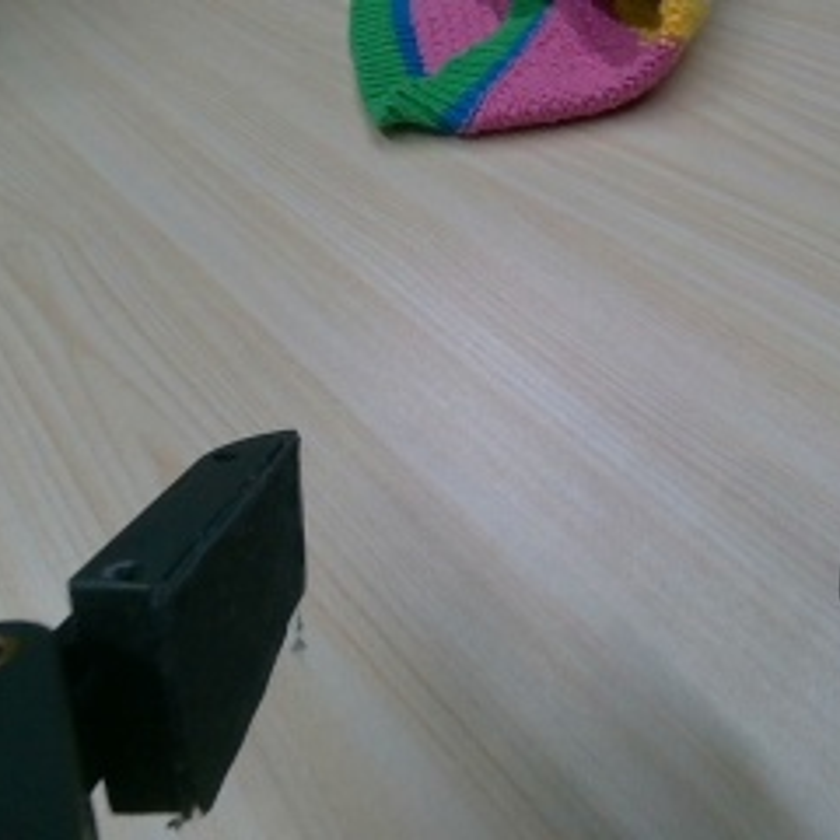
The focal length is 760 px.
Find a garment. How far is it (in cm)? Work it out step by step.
Pixel: (530, 57)
Opposite edges: (355, 68), (673, 68)
Span in pixels = 673 - 355 = 318 px
Actual span ~ 10.6 cm
Distance from the camera = focal length * actual span / span in pixels = 760 * 10.6 / 318 = 25.3 cm
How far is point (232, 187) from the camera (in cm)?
23.3
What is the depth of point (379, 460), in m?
0.167
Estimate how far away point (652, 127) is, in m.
0.232
